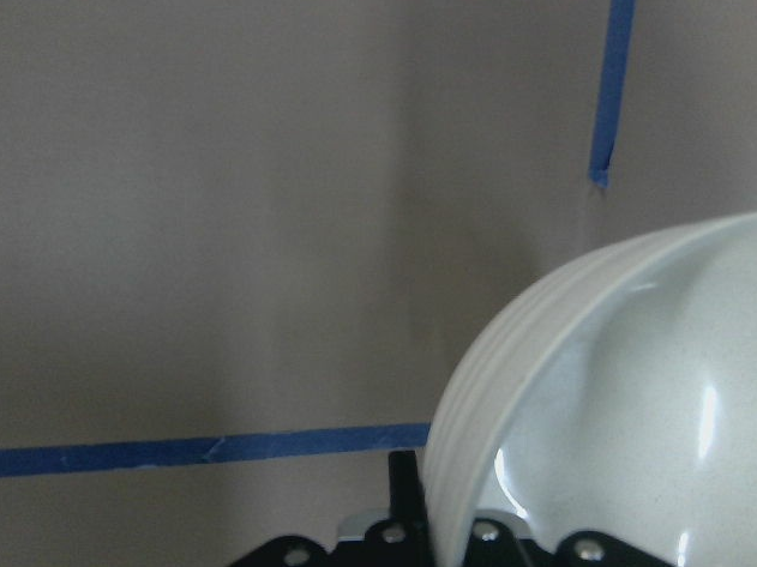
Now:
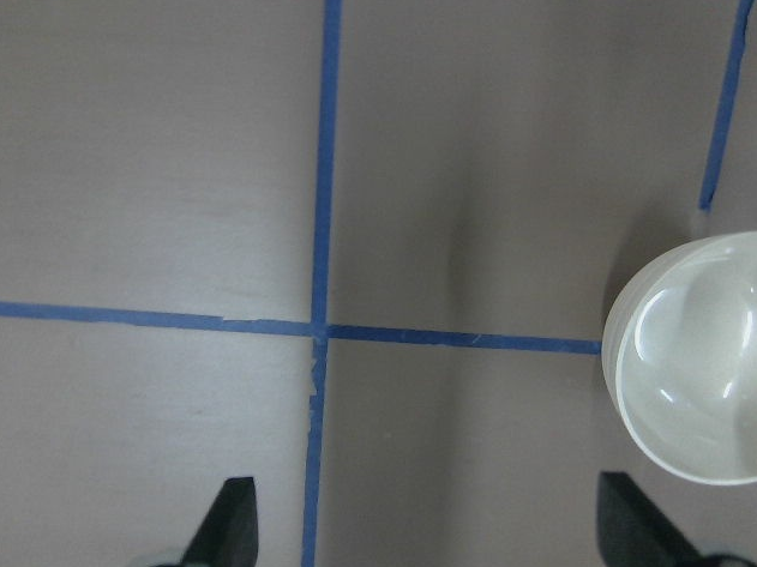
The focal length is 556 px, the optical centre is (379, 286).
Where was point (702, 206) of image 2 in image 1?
[595, 178]
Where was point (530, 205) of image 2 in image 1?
[274, 197]
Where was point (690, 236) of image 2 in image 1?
[578, 235]
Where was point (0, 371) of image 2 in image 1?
out of view
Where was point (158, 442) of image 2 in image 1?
out of view
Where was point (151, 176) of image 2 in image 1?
out of view
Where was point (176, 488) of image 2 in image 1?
out of view
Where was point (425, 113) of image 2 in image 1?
out of view
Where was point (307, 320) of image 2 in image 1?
out of view
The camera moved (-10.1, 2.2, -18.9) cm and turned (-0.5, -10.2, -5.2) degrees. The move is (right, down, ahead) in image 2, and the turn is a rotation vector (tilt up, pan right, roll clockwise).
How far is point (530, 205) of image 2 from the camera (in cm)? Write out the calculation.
Same point in image 1: (274, 197)
Lens distortion: small
With the camera's turn undone = (274, 197) rotated by (0.5, 10.2, 5.2) degrees = (383, 189)
Shift in x = 383 - 530 = -147 px
Pixels from centre = 383 - 379 = 4 px
Depth = (focal length × move right - pixels from centre × move ahead) / shift = (556 × (-10.1) - 4 × (-18.9)) / (-147) = (-5615.6 - (-75.6)) / (-147) = -5540 / (-147) = 37.7 cm
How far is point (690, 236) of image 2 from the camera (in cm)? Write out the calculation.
Same point in image 1: (578, 235)
Lens distortion: small
With the camera's turn undone = (578, 235) rotated by (0.5, 10.2, 5.2) degrees = (703, 250)
Shift in y = 250 - 236 = 14 px
Pixels from centre = 250 - 286 = -36 px
Depth = (focal length × move down - pixels from centre × move ahead) / shift = (556 × 2.2 - (-36) × (-18.9)) / 14 = (1223.2 - 680.4) / 14 = 542.8 / 14 = 38.8 cm
